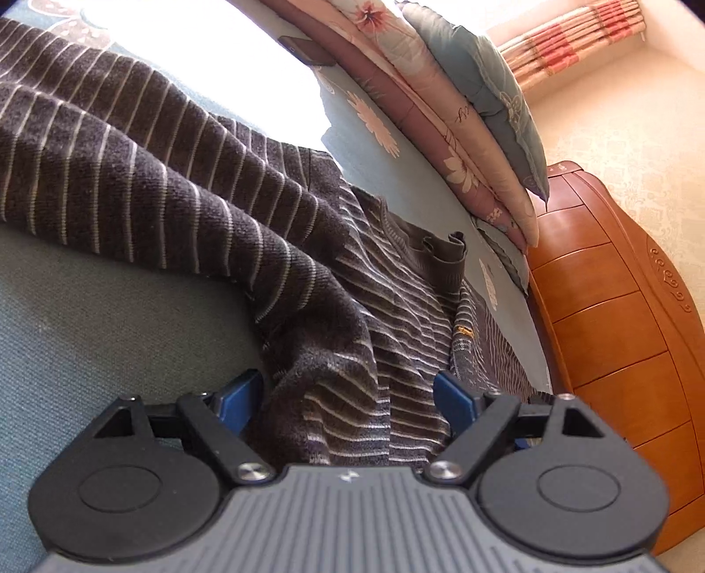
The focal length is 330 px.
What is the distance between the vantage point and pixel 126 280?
0.397 feet

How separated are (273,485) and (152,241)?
0.391 ft

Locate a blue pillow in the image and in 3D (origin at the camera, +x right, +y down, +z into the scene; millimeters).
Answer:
(480, 88), at (311, -495, 617)

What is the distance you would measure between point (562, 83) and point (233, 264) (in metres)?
2.786

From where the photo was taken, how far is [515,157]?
0.811 m

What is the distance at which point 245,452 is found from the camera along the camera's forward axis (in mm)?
67

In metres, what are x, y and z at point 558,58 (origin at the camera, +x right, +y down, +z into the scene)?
(1.467, -1.676, 1.476)

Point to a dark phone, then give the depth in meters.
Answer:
[309, 51], 0.525 meters

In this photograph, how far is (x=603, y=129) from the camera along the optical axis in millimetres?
1327

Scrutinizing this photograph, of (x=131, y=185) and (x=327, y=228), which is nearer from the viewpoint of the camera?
(x=131, y=185)

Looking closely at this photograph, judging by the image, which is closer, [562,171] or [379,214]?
[379,214]

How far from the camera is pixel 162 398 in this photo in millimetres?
113

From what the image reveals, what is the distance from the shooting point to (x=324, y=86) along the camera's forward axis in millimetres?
492

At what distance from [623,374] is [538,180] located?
685mm

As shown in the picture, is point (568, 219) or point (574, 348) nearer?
point (574, 348)

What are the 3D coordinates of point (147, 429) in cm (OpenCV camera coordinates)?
(-5.4, 3.5, 7.1)

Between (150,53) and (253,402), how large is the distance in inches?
12.01

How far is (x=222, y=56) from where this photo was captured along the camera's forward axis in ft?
0.920

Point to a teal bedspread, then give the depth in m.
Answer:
[110,331], 0.108 m

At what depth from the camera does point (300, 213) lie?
20.5cm

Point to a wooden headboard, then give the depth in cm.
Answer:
(617, 331), 83.4 cm
